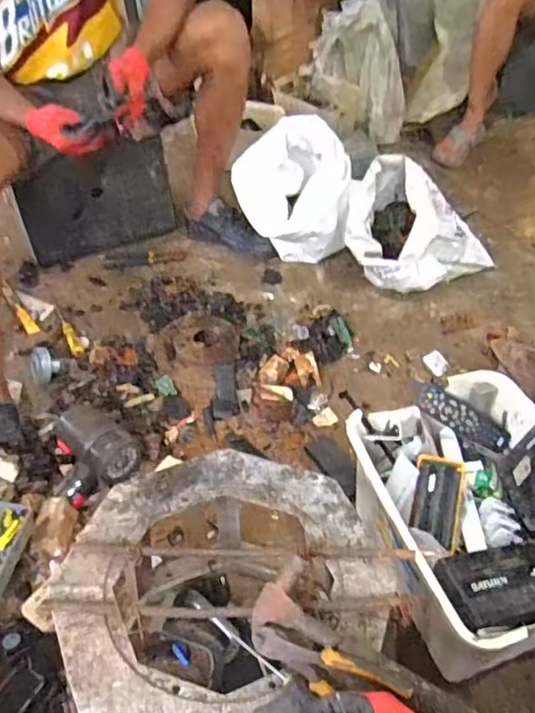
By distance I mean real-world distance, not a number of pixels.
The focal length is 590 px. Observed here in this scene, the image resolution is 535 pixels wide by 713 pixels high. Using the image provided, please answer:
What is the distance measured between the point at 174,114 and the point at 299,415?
0.85 m

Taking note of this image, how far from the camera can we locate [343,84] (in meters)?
2.08

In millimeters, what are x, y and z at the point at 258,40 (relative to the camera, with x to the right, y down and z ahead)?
(-25, -1021, 2237)

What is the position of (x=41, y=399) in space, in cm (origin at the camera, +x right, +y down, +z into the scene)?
(-50.8, 10.8, 133.2)

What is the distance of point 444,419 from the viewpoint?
1033mm

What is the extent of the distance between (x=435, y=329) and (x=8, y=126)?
1.11 meters

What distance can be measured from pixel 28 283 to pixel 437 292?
3.485 ft

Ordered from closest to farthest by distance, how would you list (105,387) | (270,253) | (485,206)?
(105,387) → (270,253) → (485,206)

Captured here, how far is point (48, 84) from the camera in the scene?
1.50 metres

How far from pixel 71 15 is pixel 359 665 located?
56.87 inches

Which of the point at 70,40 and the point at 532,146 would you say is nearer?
the point at 70,40

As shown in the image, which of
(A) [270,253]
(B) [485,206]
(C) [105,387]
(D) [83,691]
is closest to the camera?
(D) [83,691]

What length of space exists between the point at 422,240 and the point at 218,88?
57.6cm

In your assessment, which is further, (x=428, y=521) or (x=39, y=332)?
(x=39, y=332)

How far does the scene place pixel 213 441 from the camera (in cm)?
127.4

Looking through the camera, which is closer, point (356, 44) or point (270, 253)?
point (270, 253)

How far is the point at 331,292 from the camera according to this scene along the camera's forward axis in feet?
5.28

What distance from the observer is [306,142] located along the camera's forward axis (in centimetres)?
159.8

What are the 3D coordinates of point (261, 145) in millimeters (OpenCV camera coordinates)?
(-13, -499, 1602)

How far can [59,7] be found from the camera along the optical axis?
143.1 centimetres

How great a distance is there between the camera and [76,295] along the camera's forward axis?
159.3 centimetres

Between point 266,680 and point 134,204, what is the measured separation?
1400 millimetres

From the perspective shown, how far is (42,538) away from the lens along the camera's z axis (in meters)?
1.03
